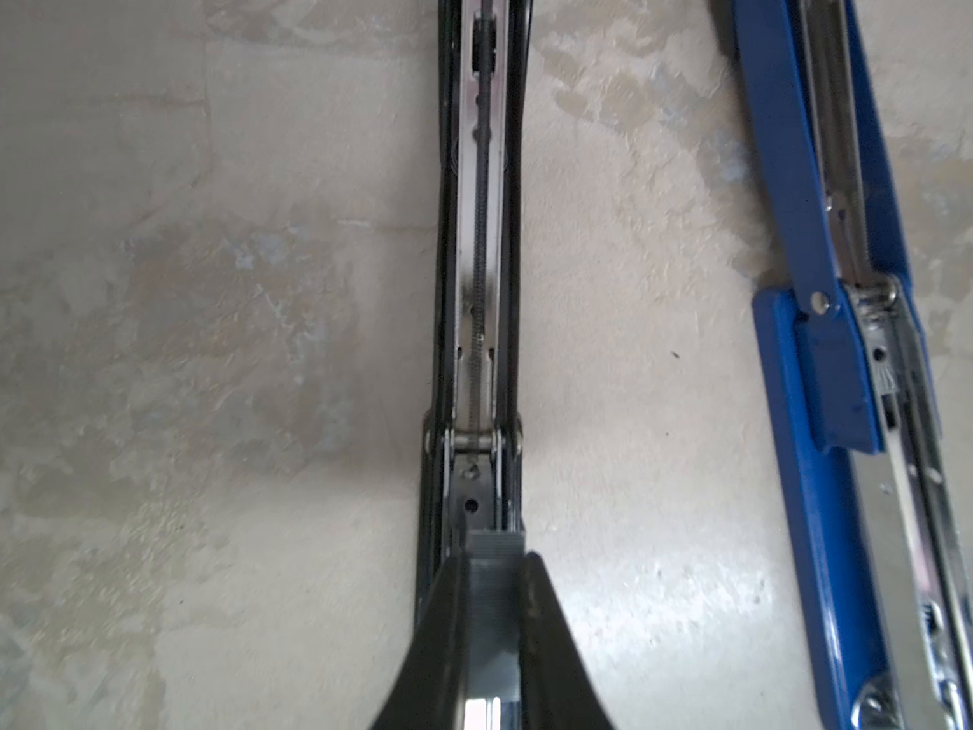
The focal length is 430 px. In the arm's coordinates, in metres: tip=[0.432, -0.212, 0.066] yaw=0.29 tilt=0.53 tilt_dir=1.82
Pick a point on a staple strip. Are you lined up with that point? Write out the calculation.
Staple strip: pixel (494, 627)
Going straight down, the gripper lands at: (486, 582)
Error right in the picture ≈ 0.001 m
Error up in the picture ≈ -0.004 m
Picture right, in the arm's axes = (cos(yaw), sin(yaw)) = (cos(0.29), sin(0.29)) = (0.958, 0.286)
Picture up, in the arm's axes = (-sin(yaw), cos(yaw)) = (-0.286, 0.958)
Move = error right * picture right + error up * picture up = 0.001 * (0.958, 0.286) + (-0.004) * (-0.286, 0.958) = (0.002, -0.004) m
New position = tip + move = (0.432, -0.212) + (0.002, -0.004) = (0.434, -0.216) m
Distance to move = sqrt(0.002^2 + (-0.004)^2) = 0.004 m
Lined up (within 0.02 m)? 0.004 < 0.02, so yes
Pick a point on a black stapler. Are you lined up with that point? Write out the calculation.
Black stapler: pixel (478, 231)
Going straight down, the gripper lands at: (486, 582)
Error right in the picture ≈ -0.002 m
Error up in the picture ≈ 0.085 m
Picture right, in the arm's axes = (cos(yaw), sin(yaw)) = (cos(0.29), sin(0.29)) = (0.958, 0.286)
Picture up, in the arm's axes = (-sin(yaw), cos(yaw)) = (-0.286, 0.958)
Move = error right * picture right + error up * picture up = -0.002 * (0.958, 0.286) + 0.085 * (-0.286, 0.958) = (-0.026, 0.081) m
New position = tip + move = (0.432, -0.212) + (-0.026, 0.081) = (0.406, -0.131) m
Distance to move = sqrt((-0.026)^2 + 0.081^2) = 0.085 m
Lined up (within 0.02 m)? 0.085 >= 0.02, so no
